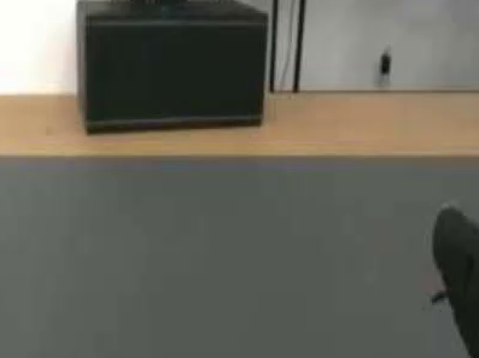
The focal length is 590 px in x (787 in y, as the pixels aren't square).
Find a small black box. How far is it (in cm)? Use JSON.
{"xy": [159, 66], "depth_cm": 60.8}
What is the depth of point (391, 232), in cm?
44.4
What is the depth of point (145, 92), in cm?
61.3
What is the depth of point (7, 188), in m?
0.492
